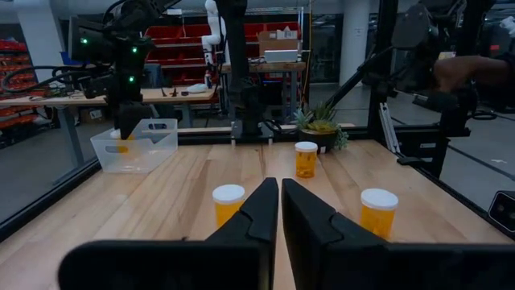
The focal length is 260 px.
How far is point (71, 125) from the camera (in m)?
2.20
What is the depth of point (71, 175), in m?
0.56
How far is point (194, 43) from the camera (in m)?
3.43
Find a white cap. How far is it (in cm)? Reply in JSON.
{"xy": [380, 200], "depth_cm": 33.7}
